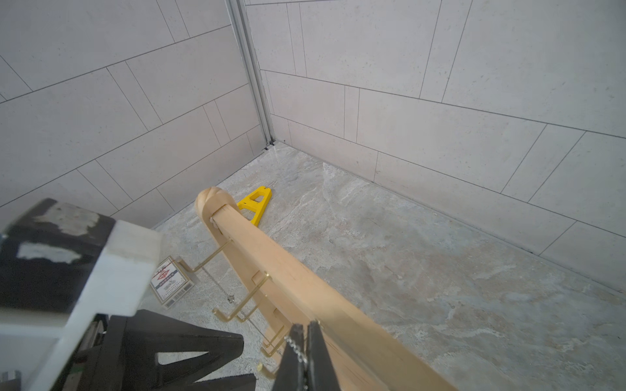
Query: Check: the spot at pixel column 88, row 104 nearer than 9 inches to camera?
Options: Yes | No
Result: No
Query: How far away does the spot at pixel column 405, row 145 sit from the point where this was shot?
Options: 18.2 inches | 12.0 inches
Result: 18.2 inches
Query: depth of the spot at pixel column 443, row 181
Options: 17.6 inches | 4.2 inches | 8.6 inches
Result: 17.6 inches
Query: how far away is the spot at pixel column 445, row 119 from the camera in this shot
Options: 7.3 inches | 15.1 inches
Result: 15.1 inches
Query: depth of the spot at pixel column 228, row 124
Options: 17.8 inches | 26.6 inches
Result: 26.6 inches
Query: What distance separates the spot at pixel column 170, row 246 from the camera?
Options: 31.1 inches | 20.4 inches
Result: 20.4 inches
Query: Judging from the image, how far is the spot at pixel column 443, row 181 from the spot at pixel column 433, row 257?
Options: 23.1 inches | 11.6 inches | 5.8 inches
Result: 5.8 inches
